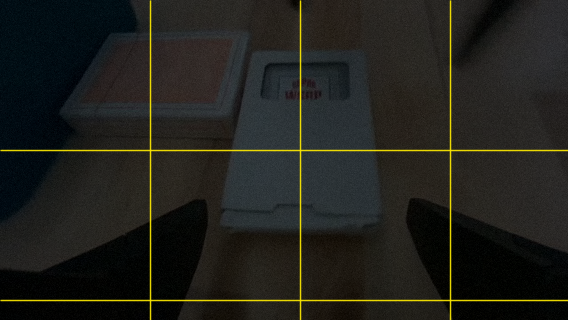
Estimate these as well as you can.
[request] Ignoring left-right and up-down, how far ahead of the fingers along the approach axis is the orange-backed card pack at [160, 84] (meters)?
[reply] 0.059 m.
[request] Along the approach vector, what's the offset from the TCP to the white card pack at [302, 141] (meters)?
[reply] 0.023 m.
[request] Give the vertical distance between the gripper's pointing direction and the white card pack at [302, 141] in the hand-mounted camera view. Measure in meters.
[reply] Up by 0.021 m.
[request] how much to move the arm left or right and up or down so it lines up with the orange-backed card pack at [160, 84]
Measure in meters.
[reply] Left by 0.076 m, up by 0.042 m.
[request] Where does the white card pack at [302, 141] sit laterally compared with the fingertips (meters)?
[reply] Left by 0.003 m.
